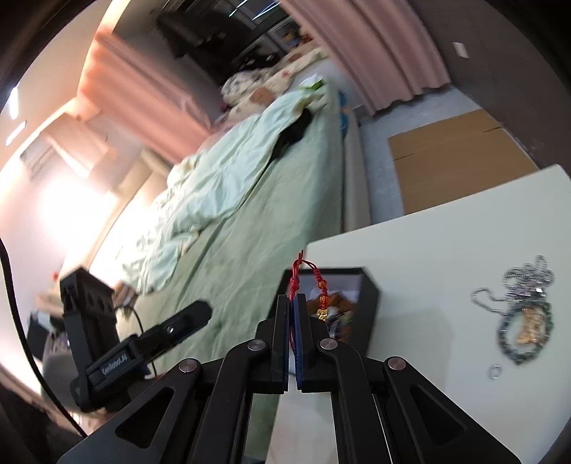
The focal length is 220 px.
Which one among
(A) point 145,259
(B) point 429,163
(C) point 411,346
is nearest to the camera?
(C) point 411,346

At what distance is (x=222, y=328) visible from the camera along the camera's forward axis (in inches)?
14.94

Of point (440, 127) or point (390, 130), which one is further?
point (390, 130)

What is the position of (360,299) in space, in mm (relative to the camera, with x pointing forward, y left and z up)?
(187, -65, -49)

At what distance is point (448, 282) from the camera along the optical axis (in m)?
0.183

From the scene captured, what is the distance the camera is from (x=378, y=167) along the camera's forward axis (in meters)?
1.029

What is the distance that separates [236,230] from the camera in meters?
0.577

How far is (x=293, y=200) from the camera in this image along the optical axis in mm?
477

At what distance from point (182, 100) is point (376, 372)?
6.670 ft

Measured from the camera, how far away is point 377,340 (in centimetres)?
20.3

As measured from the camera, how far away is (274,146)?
666mm

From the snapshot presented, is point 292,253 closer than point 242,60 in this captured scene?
Yes

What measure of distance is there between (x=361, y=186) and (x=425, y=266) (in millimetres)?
608

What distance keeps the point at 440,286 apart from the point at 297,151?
0.570 meters

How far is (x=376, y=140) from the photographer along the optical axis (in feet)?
3.815

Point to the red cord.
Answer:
(294, 278)

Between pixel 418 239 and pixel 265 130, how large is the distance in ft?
2.148

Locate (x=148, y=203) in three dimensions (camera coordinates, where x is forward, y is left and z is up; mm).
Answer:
(1940, 1461, 443)
